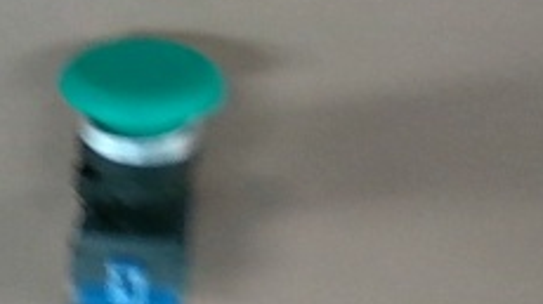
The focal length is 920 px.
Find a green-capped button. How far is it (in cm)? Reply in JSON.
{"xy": [140, 86], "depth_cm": 20.9}
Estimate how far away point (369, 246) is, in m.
0.254
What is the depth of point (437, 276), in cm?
25.7
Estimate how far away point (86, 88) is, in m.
0.209
